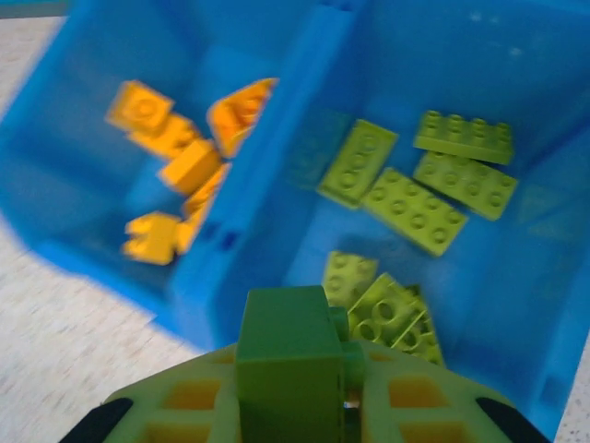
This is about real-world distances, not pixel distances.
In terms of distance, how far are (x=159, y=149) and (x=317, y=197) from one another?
0.125 meters

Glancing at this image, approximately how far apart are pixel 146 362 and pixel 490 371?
0.234 metres

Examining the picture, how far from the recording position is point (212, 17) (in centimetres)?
28.3

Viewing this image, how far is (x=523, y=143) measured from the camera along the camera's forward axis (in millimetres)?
244

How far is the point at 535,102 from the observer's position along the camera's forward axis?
218 mm

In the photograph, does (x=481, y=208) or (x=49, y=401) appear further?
(x=49, y=401)

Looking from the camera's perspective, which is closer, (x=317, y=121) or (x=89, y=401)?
(x=317, y=121)

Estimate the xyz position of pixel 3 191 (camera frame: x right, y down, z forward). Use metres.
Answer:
(-0.174, -0.020, 0.212)

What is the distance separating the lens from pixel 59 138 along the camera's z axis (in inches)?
9.09

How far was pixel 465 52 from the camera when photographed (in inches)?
8.16

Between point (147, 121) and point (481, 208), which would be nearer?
point (481, 208)

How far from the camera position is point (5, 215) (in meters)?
0.219

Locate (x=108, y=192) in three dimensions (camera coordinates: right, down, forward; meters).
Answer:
(-0.149, -0.026, 0.285)

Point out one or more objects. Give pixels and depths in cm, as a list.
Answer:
- divider (281, 138): 17.2 cm
- green brick (288, 354): 6.6 cm

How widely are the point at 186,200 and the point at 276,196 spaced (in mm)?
135

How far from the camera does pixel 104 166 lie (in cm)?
27.2

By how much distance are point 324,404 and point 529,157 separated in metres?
0.244

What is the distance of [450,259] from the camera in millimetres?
249
